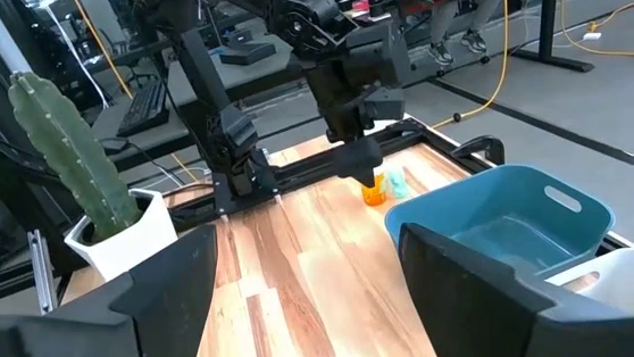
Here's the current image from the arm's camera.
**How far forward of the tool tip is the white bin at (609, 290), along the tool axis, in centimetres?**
18.5 centimetres.

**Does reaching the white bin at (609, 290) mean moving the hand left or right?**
Right.

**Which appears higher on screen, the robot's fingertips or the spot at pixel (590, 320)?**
The robot's fingertips.

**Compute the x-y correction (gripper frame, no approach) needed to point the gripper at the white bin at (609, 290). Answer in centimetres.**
Right: 29.8 centimetres / down: 16.4 centimetres.

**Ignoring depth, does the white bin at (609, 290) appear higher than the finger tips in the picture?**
No.

